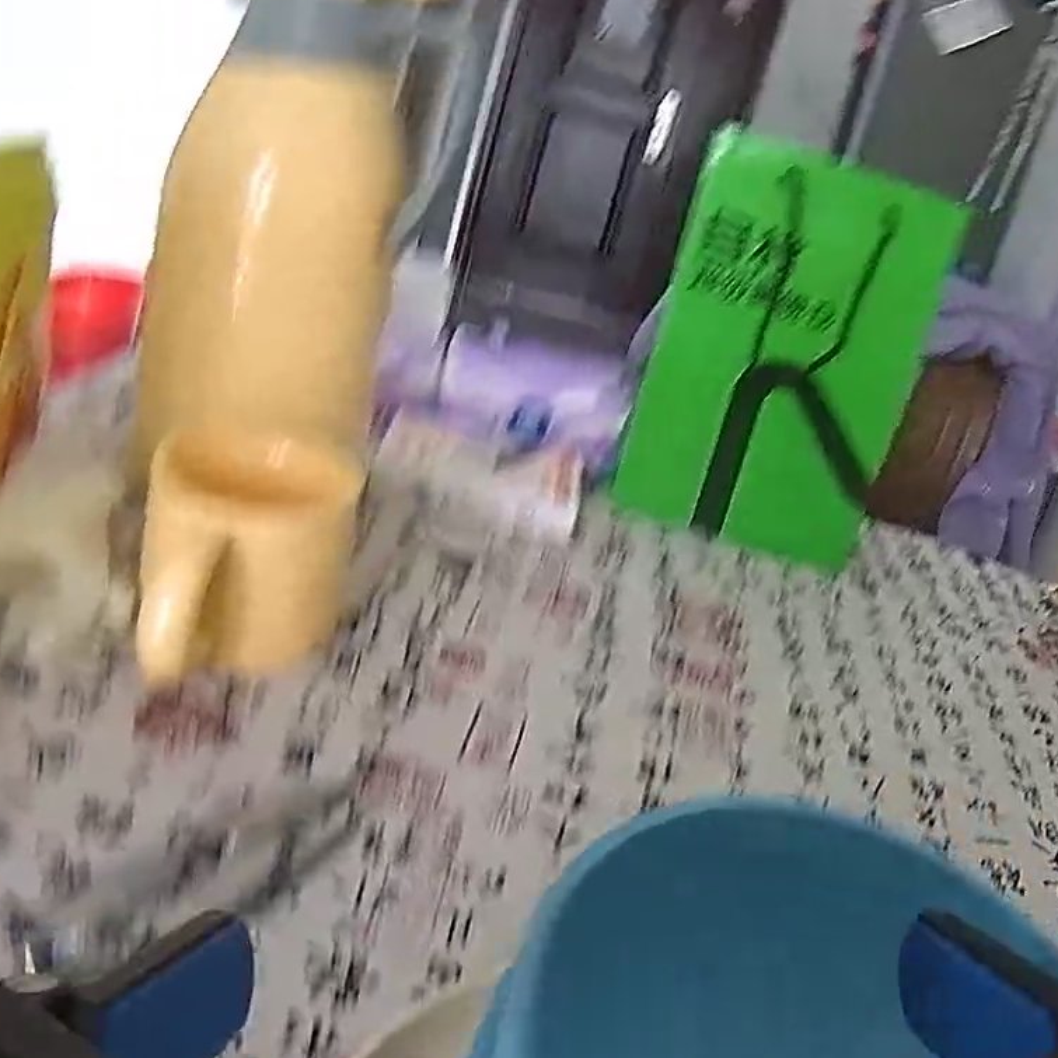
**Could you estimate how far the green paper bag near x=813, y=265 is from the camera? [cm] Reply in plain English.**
Relative to the camera, the green paper bag near x=813, y=265 sits at a depth of 62.6 centimetres.

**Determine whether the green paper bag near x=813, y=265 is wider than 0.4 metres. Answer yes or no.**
No

